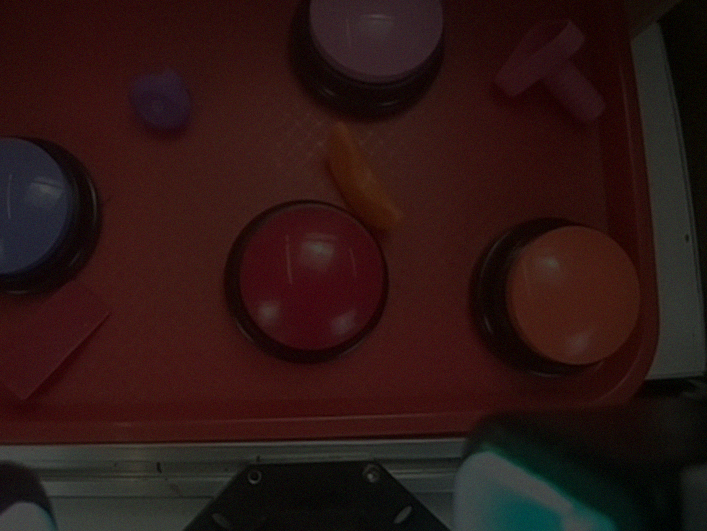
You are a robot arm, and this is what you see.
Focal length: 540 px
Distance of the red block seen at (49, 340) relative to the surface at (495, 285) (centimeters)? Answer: 24.0 centimetres
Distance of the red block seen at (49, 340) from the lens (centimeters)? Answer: 26.6 centimetres
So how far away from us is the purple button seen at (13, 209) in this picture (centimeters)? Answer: 24.7 centimetres
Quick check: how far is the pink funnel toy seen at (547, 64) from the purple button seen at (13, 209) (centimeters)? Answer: 28.7 centimetres
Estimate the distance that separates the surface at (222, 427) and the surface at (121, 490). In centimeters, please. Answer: 6.5 centimetres
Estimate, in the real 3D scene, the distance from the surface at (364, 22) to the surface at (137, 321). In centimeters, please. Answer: 19.9 centimetres
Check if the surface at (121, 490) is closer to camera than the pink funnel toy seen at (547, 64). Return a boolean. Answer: true
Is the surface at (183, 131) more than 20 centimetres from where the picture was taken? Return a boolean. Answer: true
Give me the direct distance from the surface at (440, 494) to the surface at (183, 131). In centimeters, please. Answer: 24.5 centimetres
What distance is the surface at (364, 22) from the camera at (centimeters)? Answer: 29.0 centimetres
